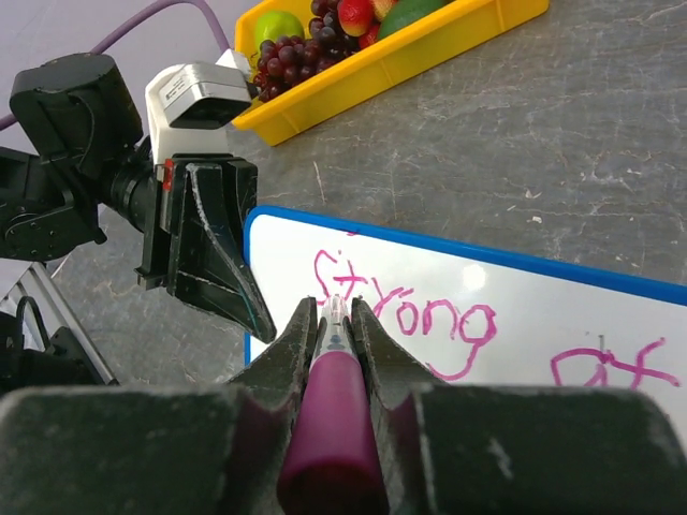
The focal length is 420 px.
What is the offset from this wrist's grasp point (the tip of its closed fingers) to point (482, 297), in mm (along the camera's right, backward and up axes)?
(64, -35, 1)

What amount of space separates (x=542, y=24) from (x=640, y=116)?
0.520 ft

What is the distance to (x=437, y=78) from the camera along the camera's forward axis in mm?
458

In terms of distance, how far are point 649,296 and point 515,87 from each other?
0.321 metres

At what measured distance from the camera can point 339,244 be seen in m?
0.231

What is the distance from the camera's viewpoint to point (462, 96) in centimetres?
43.0

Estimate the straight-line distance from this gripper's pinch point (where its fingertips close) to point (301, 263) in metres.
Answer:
0.106

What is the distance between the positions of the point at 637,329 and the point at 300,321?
0.122 m

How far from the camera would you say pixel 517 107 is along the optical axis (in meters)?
0.392

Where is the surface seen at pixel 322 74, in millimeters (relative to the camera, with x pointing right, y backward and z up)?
(-21, -450, 198)

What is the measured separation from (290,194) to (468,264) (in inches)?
12.88

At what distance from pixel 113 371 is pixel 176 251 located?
29.0 cm

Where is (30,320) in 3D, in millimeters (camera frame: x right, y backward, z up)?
(-460, -614, -92)

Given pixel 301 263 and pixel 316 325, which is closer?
pixel 316 325

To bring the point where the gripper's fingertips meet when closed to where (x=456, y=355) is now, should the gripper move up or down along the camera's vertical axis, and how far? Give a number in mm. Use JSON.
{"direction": "down", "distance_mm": 28}

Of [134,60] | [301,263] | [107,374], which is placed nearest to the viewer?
[301,263]

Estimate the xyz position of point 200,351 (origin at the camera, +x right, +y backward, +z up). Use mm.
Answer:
(-147, -436, -97)

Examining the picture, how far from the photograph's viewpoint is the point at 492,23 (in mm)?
424

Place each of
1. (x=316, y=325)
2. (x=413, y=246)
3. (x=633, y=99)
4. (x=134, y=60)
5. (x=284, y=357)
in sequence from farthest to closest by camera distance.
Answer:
(x=134, y=60) > (x=633, y=99) > (x=413, y=246) > (x=316, y=325) > (x=284, y=357)

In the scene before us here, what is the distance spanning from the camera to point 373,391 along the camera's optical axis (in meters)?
0.077

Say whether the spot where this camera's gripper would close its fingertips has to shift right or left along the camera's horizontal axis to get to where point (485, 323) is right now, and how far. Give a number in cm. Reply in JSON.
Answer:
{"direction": "right", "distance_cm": 6.6}

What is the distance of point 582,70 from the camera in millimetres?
378

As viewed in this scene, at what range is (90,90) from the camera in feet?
0.882

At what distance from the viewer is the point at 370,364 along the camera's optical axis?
0.295 feet

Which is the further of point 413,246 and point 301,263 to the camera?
point 301,263

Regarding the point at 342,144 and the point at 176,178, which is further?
the point at 342,144

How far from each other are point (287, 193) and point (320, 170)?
0.155 ft
